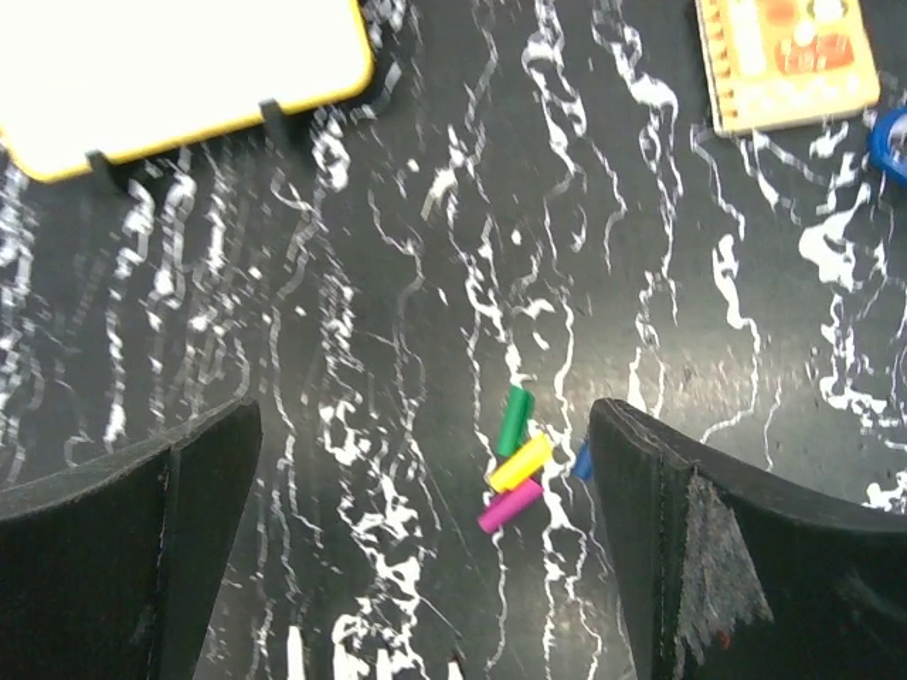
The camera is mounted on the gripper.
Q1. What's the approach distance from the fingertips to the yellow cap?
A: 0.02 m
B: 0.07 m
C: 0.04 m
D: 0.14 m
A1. B

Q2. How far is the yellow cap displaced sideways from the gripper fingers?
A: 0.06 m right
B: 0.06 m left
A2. A

